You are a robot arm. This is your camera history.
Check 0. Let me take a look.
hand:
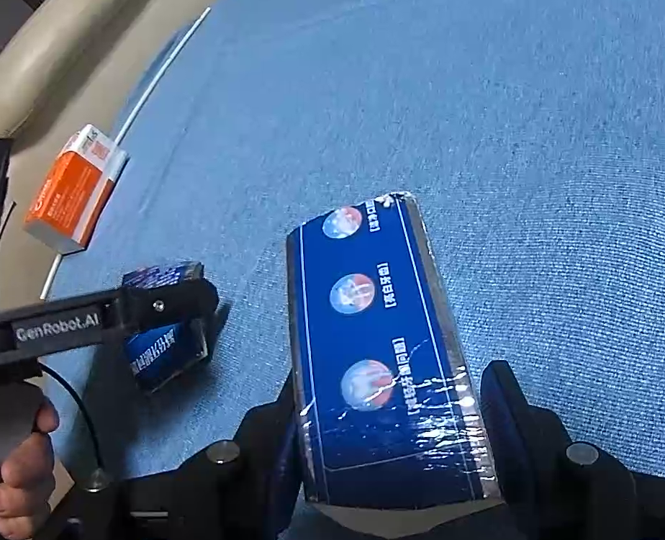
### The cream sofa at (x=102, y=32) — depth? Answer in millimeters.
Estimated at 574 millimetres.

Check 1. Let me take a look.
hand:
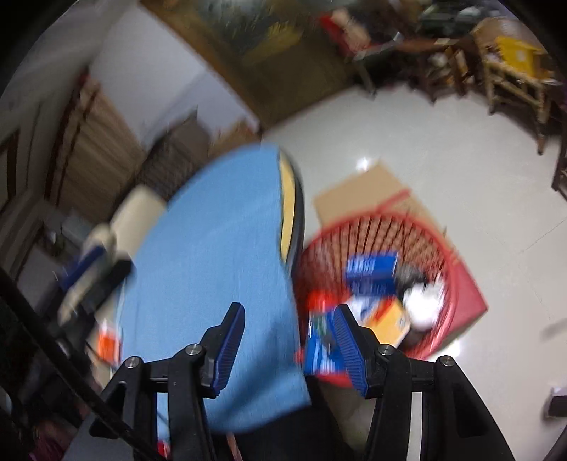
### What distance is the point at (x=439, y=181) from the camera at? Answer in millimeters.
836 millimetres or so.

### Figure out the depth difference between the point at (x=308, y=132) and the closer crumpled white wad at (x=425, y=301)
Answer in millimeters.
Something like 1627 millimetres.

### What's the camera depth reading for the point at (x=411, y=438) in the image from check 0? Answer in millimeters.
Roughly 89 millimetres from the viewpoint.

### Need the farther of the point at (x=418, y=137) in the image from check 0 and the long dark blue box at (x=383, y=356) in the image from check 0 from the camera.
The point at (x=418, y=137) in the image from check 0 is the more distant one.

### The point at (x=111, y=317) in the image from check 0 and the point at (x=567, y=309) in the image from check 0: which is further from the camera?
Farther: the point at (x=111, y=317) in the image from check 0

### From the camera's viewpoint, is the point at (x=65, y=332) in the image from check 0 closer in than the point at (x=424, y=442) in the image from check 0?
no

